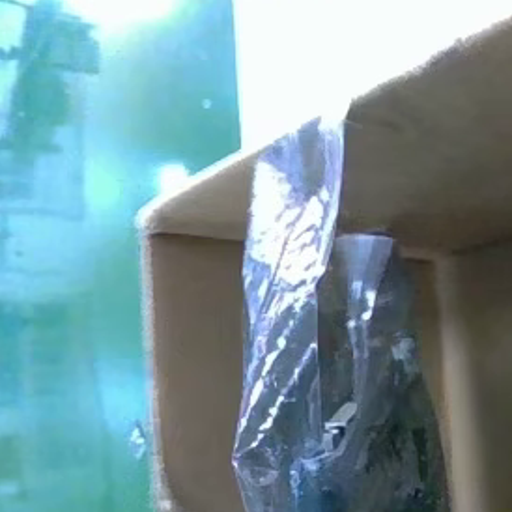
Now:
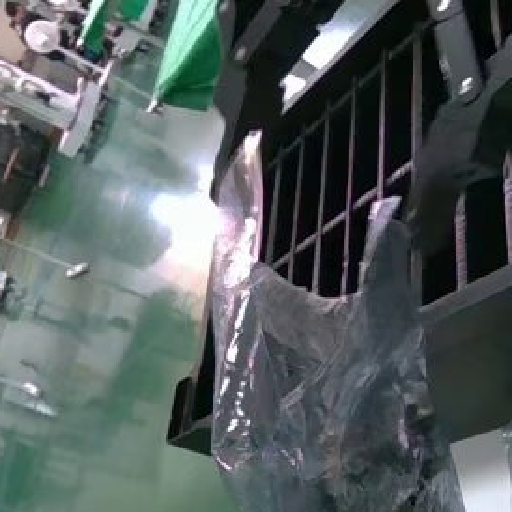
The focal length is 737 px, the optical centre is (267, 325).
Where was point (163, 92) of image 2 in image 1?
out of view
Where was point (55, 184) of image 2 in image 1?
out of view
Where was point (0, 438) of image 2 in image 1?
out of view
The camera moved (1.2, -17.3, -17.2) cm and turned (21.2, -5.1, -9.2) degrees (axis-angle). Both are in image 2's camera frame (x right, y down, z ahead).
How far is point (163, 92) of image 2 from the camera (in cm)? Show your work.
In image 1: out of view, so can't triangulate
Depth by eye ≈ 195.2 cm
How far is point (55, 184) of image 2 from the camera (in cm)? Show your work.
In image 1: out of view, so can't triangulate
Depth by eye ≈ 763.7 cm
